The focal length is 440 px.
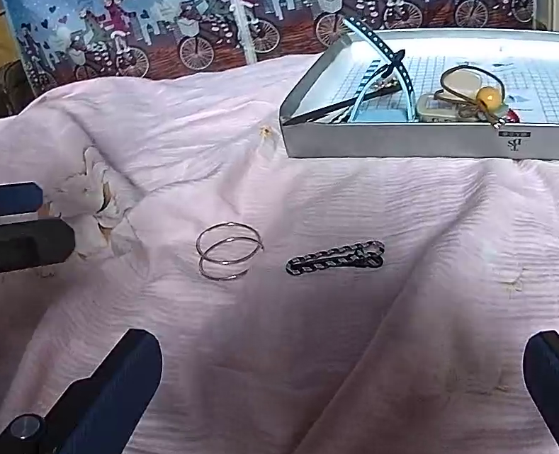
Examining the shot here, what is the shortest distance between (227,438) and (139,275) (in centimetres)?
14.6

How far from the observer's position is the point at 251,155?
0.37 meters

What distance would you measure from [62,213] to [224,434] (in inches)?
10.43

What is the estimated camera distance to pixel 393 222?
269 millimetres

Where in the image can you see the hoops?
(230, 259)

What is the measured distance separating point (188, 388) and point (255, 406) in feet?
0.12

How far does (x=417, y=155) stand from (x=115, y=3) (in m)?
1.05

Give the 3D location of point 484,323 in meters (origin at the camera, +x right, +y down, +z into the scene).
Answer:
(0.097, 0.047, 0.189)

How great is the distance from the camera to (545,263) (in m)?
0.21

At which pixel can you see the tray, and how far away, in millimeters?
(492, 144), 283 millimeters

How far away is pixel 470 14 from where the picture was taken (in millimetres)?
939

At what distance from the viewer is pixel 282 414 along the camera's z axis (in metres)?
0.17

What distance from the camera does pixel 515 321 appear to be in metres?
0.19

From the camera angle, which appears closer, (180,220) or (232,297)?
(232,297)

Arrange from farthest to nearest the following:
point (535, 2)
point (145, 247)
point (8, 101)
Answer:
point (8, 101) → point (535, 2) → point (145, 247)

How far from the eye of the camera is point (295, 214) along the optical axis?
298mm

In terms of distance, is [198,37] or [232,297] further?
[198,37]

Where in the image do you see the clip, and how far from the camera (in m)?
(334, 262), 0.252 m

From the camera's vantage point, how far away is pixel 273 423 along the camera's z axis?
0.17m

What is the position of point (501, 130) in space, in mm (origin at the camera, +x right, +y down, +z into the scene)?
(154, -67, 270)
